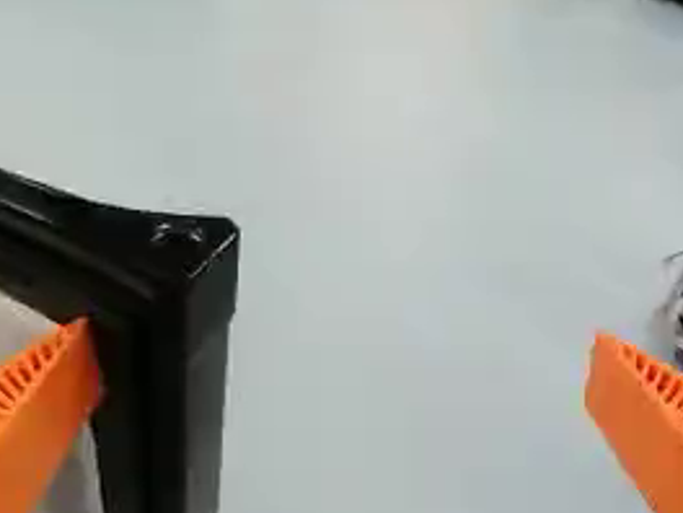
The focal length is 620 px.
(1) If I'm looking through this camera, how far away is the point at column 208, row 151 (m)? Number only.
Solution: 1.81
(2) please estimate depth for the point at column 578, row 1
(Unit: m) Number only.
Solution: 3.86
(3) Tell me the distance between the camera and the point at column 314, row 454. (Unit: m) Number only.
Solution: 1.08
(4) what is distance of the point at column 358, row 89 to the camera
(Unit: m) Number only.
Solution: 2.31
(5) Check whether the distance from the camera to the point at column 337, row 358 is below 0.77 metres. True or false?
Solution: false
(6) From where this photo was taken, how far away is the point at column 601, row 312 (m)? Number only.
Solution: 1.49
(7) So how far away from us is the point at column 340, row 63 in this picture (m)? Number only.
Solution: 2.47
